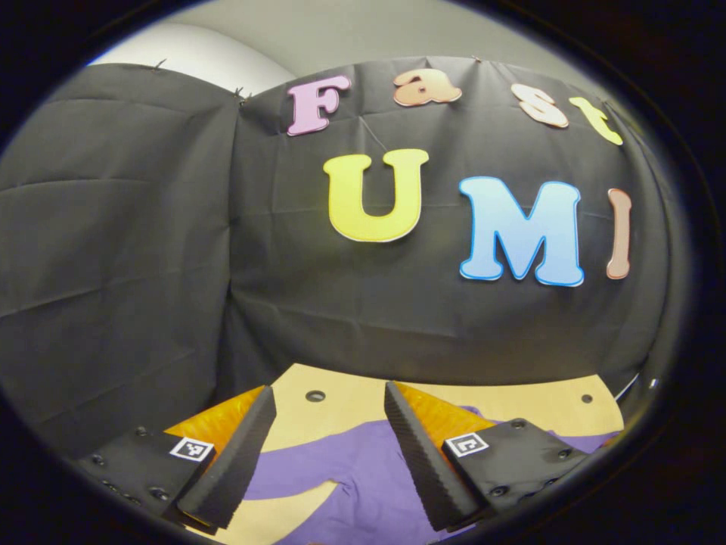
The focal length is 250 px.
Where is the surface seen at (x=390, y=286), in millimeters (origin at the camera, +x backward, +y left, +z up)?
(-746, -87, -49)

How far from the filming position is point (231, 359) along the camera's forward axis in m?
1.06

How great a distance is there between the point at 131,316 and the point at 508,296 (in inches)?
50.22

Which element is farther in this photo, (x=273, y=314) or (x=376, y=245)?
(x=273, y=314)

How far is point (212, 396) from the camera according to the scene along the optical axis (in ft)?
2.88

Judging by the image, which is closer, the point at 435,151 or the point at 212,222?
the point at 435,151

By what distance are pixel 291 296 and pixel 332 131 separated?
78.4 cm

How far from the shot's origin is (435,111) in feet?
2.13

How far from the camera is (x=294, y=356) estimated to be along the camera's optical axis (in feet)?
2.99

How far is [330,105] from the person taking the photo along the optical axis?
0.82m

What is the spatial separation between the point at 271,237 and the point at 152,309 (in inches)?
24.09

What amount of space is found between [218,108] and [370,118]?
3.019 ft

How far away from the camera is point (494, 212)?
2.006 ft

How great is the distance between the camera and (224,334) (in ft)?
3.44

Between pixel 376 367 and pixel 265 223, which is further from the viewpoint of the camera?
pixel 265 223

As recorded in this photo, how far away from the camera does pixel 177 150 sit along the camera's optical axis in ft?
2.28

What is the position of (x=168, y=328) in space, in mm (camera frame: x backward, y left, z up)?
(-712, 781, -265)

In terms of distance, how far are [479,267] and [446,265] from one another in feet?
0.34

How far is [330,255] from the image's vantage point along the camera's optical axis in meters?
0.82

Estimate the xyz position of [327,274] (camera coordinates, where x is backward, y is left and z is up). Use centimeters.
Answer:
(-83.0, 12.5, -0.8)

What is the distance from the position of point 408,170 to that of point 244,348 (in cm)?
113.4
